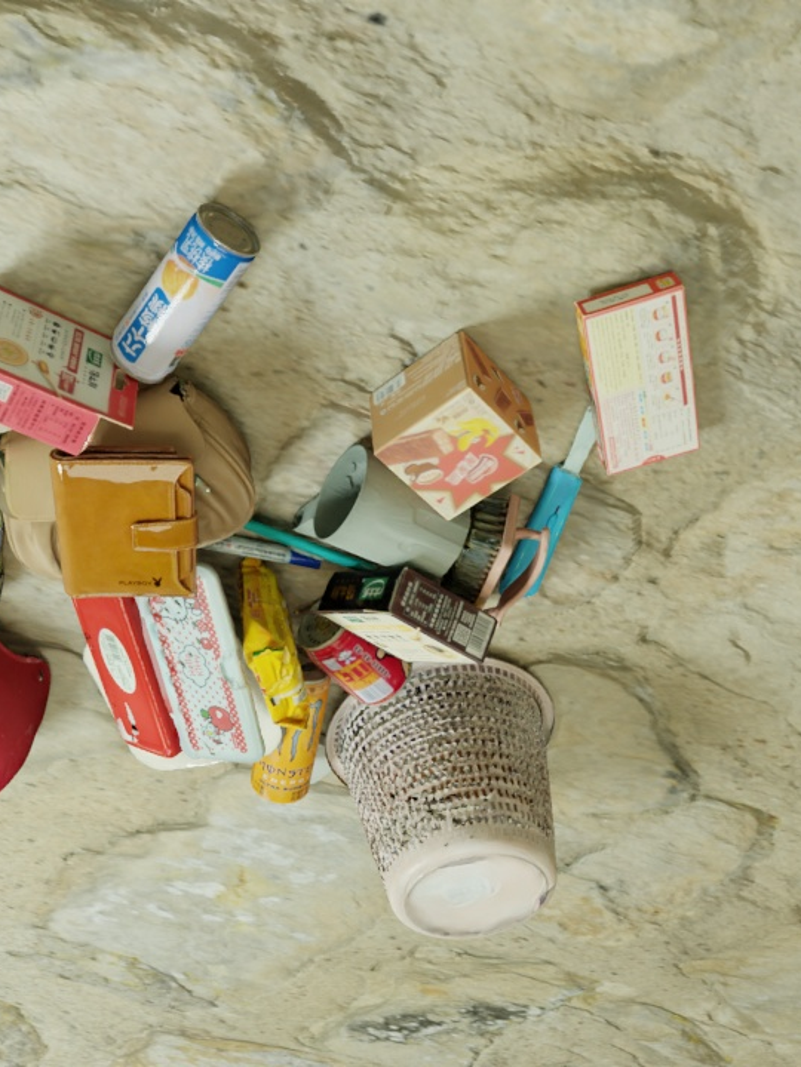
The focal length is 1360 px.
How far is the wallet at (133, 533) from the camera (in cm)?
102.8
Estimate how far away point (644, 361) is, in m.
1.031
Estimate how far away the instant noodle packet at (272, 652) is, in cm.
117.7
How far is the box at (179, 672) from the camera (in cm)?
117.4
